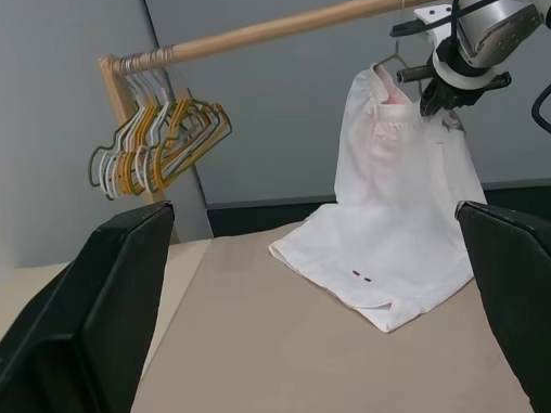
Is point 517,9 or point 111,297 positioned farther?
point 517,9

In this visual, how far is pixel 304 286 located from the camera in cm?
53.8

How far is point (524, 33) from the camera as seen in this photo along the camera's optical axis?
0.38 meters

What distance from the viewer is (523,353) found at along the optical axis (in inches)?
3.11

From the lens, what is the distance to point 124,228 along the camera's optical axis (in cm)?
7.9

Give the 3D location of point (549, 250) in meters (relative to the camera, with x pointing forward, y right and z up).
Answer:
(0.072, 0.046, -0.008)

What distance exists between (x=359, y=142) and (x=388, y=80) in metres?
0.10

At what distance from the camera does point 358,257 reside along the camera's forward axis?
571mm

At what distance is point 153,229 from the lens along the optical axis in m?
0.09

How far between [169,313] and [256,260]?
14.4 centimetres

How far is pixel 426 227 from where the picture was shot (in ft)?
1.89

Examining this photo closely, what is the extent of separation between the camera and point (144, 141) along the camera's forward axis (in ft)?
2.10

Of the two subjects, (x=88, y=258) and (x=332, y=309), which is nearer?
(x=88, y=258)

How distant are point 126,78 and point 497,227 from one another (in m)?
0.68

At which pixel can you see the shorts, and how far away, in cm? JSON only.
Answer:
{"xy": [393, 215], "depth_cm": 61.7}

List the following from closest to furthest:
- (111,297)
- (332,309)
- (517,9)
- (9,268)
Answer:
(111,297) < (517,9) < (332,309) < (9,268)

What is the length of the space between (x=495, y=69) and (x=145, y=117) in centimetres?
48.7

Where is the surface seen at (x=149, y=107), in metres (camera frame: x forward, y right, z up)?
(0.681, -0.202, 0.159)
